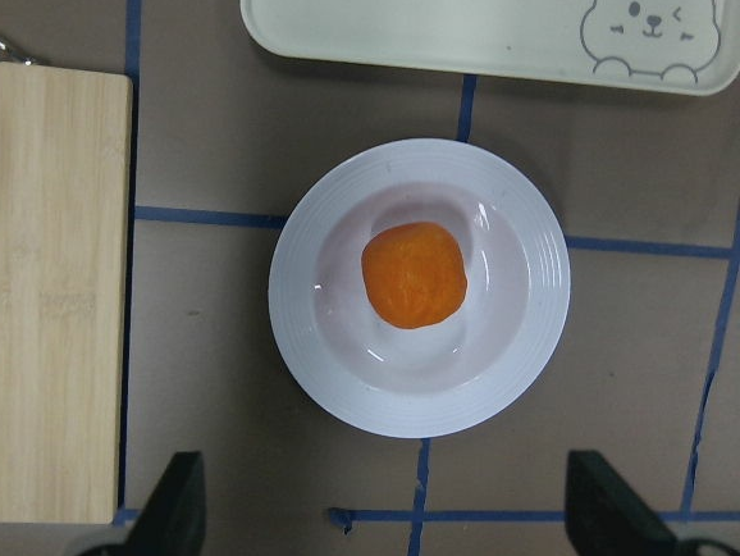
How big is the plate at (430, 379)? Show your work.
Real size ≈ 22.0 cm
Edges: (311, 396), (526, 180)
Size in the image = √((526 - 311)² + (396 - 180)²) = 305 px
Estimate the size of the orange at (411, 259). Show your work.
Real size ≈ 7.2 cm
Edges: (404, 224), (424, 326)
Size in the image = √((424 - 404)² + (326 - 224)²) = 104 px
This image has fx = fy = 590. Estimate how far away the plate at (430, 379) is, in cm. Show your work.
Depth = focal length × real size / size in the image = 590 × 22.0 / 305 = 42.6 cm
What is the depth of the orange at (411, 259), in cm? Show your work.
Depth = focal length × real size / size in the image = 590 × 7.2 / 104 = 40.8 cm
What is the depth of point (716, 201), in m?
0.48
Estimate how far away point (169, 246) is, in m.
0.43
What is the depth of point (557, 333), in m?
0.45
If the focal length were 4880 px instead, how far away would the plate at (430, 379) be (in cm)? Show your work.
Depth = focal length × real size / size in the image = 4880 × 22.0 / 305 = 352.0 cm
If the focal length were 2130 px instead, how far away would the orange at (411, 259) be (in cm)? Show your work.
Depth = focal length × real size / size in the image = 2130 × 7.2 / 104 = 147.5 cm
